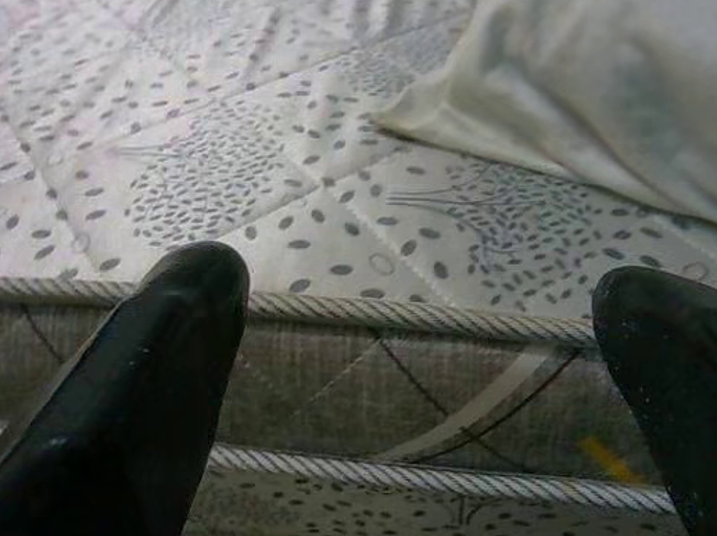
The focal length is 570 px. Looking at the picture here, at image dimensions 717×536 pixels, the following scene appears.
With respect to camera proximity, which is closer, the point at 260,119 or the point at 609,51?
the point at 609,51

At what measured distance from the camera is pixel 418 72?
340mm

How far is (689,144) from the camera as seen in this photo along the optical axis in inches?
8.35

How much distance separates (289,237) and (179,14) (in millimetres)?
262

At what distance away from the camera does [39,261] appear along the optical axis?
247 millimetres

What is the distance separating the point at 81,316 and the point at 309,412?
0.10 meters

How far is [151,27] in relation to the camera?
1.319ft

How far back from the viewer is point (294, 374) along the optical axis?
22.3cm

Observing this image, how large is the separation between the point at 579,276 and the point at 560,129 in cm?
7.3

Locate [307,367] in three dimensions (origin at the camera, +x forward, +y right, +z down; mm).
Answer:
(221, -20, 39)

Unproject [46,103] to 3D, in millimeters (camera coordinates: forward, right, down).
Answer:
(338, -183, -97)

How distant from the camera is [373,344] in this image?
21.6 cm

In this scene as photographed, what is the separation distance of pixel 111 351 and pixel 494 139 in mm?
249

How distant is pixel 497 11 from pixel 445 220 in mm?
97

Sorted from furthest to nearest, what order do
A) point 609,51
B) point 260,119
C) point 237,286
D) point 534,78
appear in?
point 260,119
point 534,78
point 609,51
point 237,286

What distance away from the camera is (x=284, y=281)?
0.753ft

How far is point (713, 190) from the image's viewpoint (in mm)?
222

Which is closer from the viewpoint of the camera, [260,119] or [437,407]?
[437,407]

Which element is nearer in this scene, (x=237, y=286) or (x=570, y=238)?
(x=237, y=286)

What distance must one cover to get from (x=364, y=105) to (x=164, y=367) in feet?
0.88

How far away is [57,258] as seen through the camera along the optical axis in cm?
24.7

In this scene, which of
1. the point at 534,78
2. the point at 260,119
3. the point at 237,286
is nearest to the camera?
the point at 237,286

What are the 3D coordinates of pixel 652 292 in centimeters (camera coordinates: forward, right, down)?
(8.4, 4.5, 0.4)
